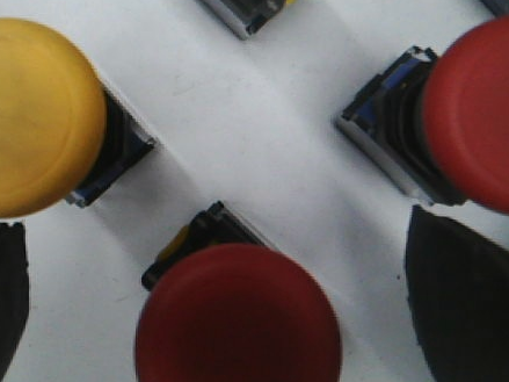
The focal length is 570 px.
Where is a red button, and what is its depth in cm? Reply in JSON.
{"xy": [239, 344], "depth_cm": 10.4}
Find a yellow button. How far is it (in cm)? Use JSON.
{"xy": [4, 106], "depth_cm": 10.5}
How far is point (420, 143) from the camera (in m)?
0.126
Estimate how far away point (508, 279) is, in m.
0.079
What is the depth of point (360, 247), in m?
0.177
